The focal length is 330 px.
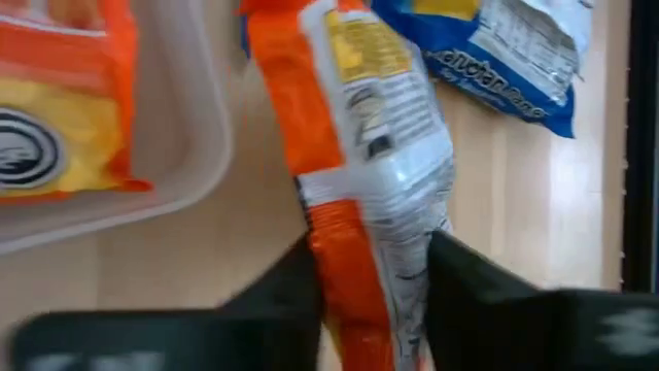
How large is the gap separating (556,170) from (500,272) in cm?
24.3

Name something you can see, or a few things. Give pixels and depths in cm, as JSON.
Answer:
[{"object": "orange packet", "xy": [367, 123], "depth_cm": 7.5}]

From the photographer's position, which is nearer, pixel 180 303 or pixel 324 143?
pixel 324 143

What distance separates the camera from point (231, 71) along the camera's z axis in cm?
15.7

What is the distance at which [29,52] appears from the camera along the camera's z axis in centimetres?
9.1

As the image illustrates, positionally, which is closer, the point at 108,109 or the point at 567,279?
the point at 108,109

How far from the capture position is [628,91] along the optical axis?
0.953 ft

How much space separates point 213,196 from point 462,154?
0.159m

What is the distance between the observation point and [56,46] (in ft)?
0.310

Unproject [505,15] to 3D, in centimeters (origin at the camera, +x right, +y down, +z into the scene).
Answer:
(9.3, -9.0, 17.5)

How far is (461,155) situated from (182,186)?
17.1 cm

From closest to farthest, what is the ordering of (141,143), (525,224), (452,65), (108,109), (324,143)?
1. (324,143)
2. (108,109)
3. (141,143)
4. (452,65)
5. (525,224)

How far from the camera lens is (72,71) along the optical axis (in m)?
0.096

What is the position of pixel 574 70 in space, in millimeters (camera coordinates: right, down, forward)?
(150, -71, 202)

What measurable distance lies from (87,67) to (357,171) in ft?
0.286

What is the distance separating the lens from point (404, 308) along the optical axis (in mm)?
83

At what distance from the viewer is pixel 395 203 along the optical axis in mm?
76

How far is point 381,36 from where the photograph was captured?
0.078 meters
